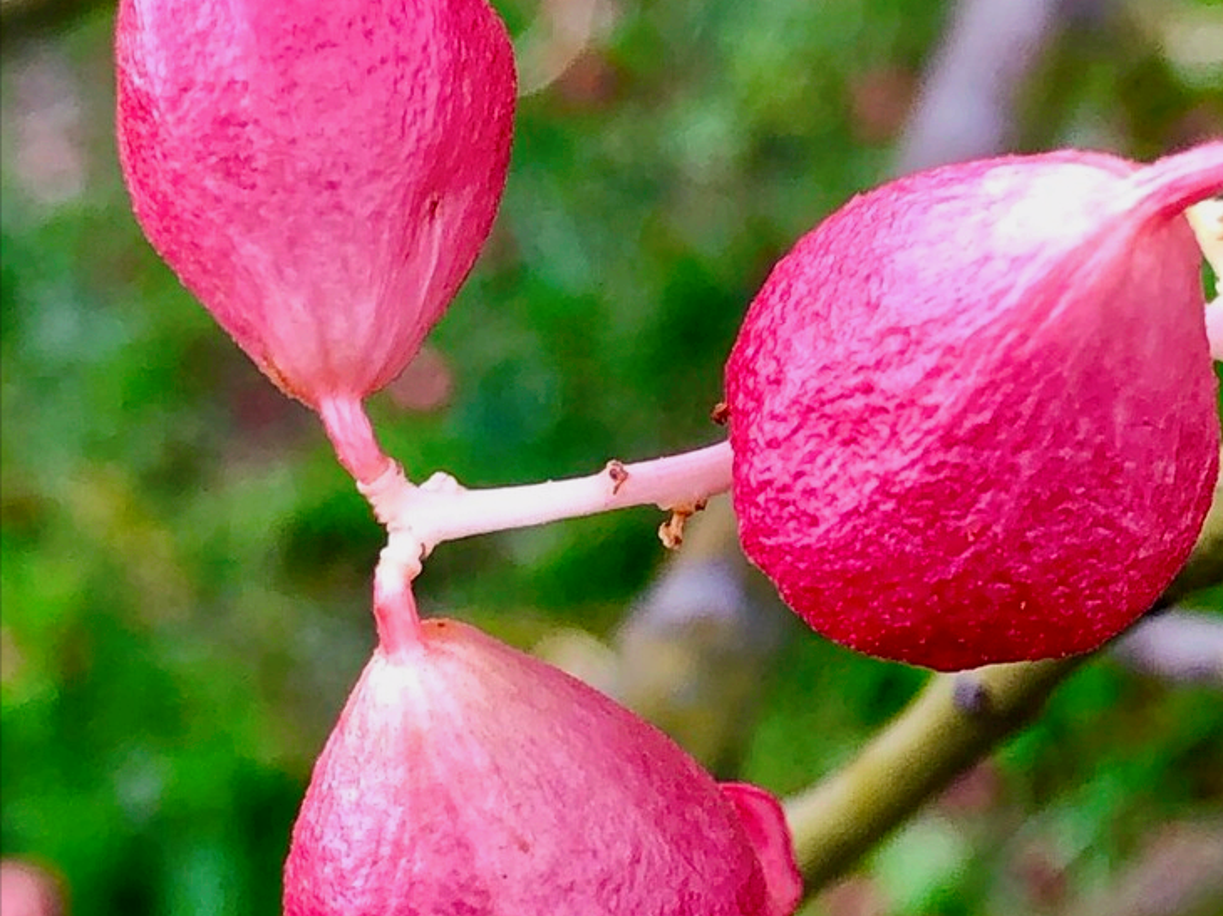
| camera-to-oval pink fruit located at 984,406 distance | 8 centimeters. |
| the point at 466,49 depth | 10 centimeters. |
| depth to the point at 186,128 | 9 centimeters. |
| lens-to-point at 838,442 distance | 8 centimeters. |
| the point at 228,92 z distance from camera | 9 centimeters. |
| the point at 186,128 distance from the oval pink fruit located at 984,406 | 3 centimeters. |
| straight-line distance the point at 466,49 to the point at 838,442 | 2 centimeters. |
